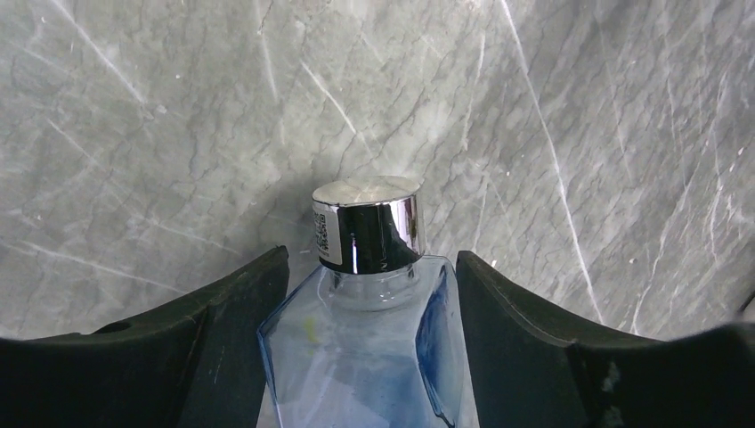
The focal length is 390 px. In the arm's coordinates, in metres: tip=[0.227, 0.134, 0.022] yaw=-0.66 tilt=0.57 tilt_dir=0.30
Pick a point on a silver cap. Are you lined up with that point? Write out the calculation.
Silver cap: pixel (368, 213)
Going straight down, the gripper lands at: (369, 260)
Gap right in the image ≈ -0.007 m
Gap up in the image ≈ 0.030 m
Image right, in the arm's axes = (cos(yaw), sin(yaw)) = (cos(-0.66), sin(-0.66)) = (0.790, -0.613)
Image up, in the arm's axes = (-sin(yaw), cos(yaw)) = (0.613, 0.790)
Move = gap right * image right + gap up * image up = -0.007 * (0.790, -0.613) + 0.030 * (0.613, 0.790) = (0.013, 0.028) m
Target = tip + move = (0.227, 0.134) + (0.013, 0.028) = (0.240, 0.162) m
Length of the move = sqrt(0.013^2 + 0.028^2) = 0.031 m
Lined up (within 0.02 m)? 0.031 >= 0.02, so no
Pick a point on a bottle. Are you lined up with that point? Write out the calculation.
Bottle: pixel (360, 336)
Going straight down, the gripper lands at: (369, 260)
Gap right in the image ≈ -0.013 m
Gap up in the image ≈ -0.008 m
Image right, in the arm's axes = (cos(yaw), sin(yaw)) = (cos(-0.66), sin(-0.66)) = (0.790, -0.613)
Image up, in the arm's axes = (-sin(yaw), cos(yaw)) = (0.613, 0.790)
Move = gap right * image right + gap up * image up = -0.013 * (0.790, -0.613) + (-0.008) * (0.613, 0.790) = (-0.015, 0.002) m
Target = tip + move = (0.227, 0.134) + (-0.015, 0.002) = (0.212, 0.136) m
Length of the move = sqrt((-0.015)^2 + 0.002^2) = 0.015 m
Lined up (within 0.02 m)? 0.015 < 0.02, so yes
